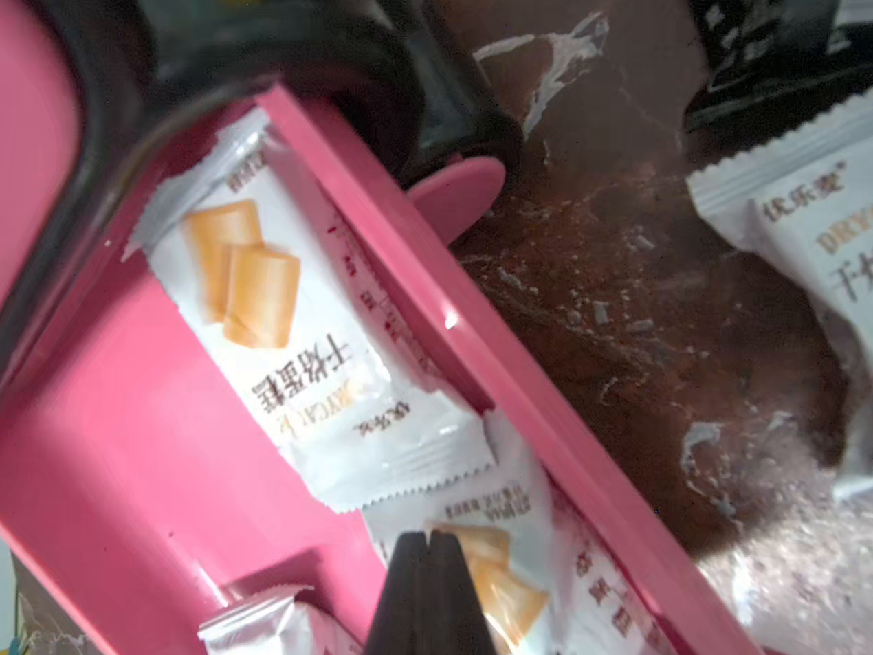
Operator: Give the horizontal direction the pink drawer @ column 117, row 443 has to move in to be centred in the image.
Robot: Right
Operator: Quick check: is the white cookie packet @ column 531, row 572 left or right of the hand in the frame?
Robot: Right
Operator: To get to the white cookie packet @ column 531, row 572, which way along the depth axis does the pink drawer @ column 117, row 443 move, closer to the camera or farther from it?
Robot: Closer
